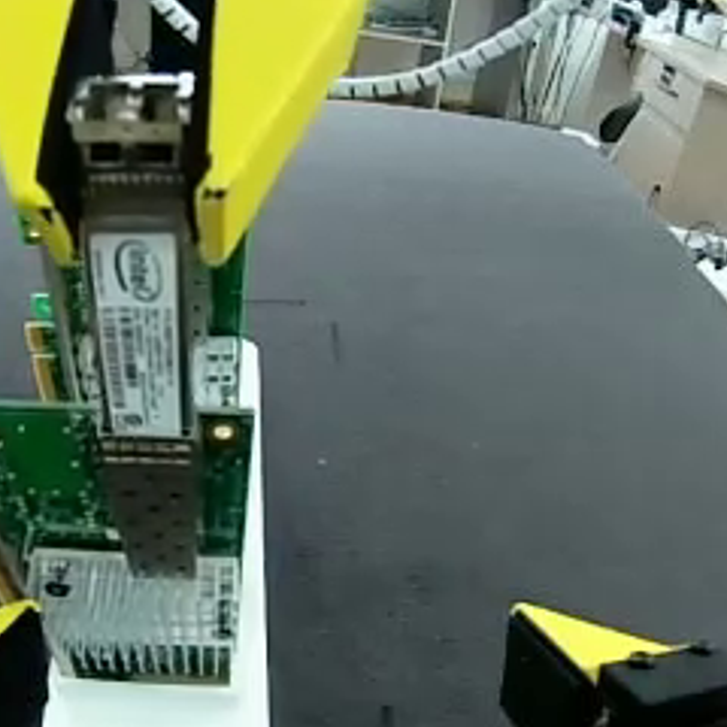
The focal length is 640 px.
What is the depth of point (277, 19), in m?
0.087
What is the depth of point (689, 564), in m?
0.258
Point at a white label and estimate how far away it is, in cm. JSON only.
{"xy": [131, 268], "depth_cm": 8.6}
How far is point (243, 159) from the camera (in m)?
0.081
